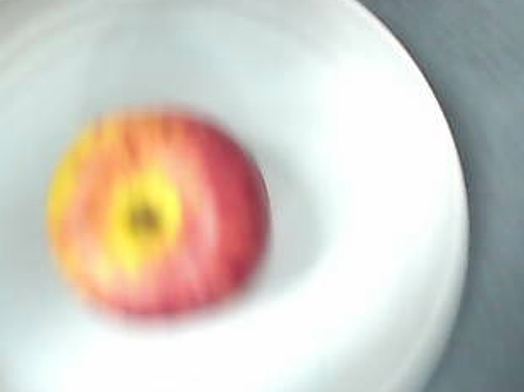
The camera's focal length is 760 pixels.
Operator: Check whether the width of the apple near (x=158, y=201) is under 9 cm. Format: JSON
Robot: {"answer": true}
